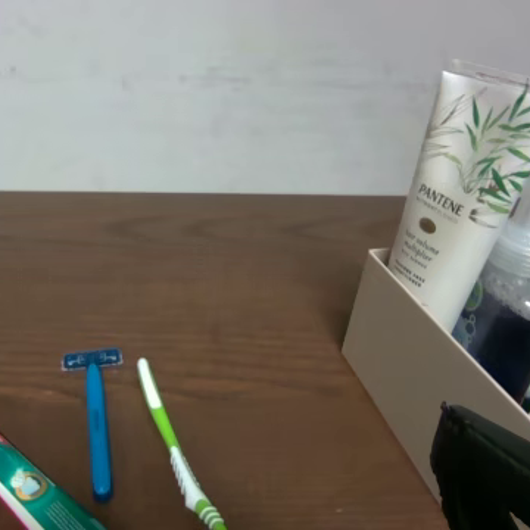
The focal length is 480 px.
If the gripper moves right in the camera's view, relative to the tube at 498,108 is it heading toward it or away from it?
toward it
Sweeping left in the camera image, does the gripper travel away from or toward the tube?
away from
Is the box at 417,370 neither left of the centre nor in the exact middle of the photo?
yes
